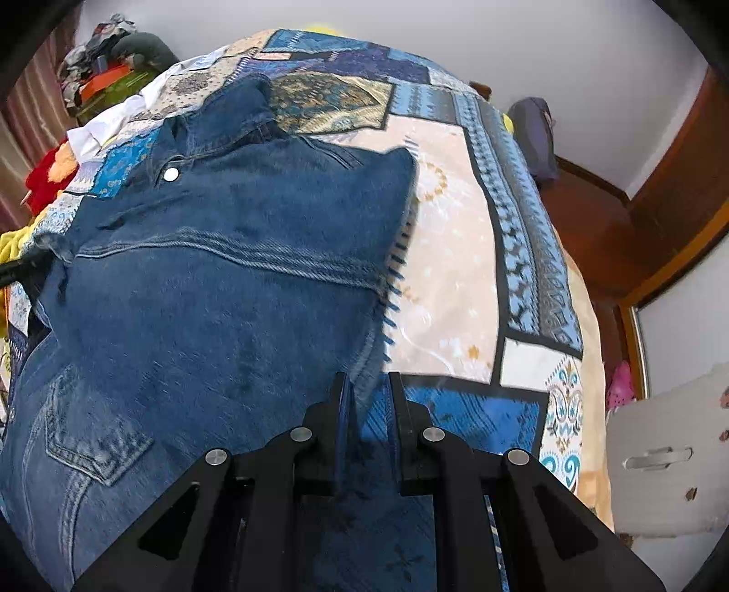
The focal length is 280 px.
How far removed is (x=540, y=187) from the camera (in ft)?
3.788

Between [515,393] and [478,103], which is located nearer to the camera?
[515,393]

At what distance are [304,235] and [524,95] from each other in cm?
159.6

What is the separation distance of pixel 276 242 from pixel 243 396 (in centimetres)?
8.7

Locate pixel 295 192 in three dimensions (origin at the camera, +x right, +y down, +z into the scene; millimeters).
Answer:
(-50, -79, 177)

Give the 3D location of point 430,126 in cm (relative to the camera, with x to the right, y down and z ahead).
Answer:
(7.5, -21.3, 27.5)

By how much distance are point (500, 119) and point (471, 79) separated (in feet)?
3.729

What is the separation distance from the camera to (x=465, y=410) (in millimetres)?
128

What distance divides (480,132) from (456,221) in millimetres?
204

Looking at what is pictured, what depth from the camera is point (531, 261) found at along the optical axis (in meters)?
0.171

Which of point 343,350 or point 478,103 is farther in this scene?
point 478,103

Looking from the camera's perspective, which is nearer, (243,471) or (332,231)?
(243,471)

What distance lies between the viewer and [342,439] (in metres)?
0.080

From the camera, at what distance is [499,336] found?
5.71 inches

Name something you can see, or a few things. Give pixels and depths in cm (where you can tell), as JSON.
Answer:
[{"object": "white container", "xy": [669, 459]}, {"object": "bedspread", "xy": [455, 274], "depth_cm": 16.4}, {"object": "jacket", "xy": [227, 296], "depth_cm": 13.1}]

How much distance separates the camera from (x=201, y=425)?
105 millimetres

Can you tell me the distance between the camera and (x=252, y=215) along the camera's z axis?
167 mm

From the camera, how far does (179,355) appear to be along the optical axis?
0.390ft
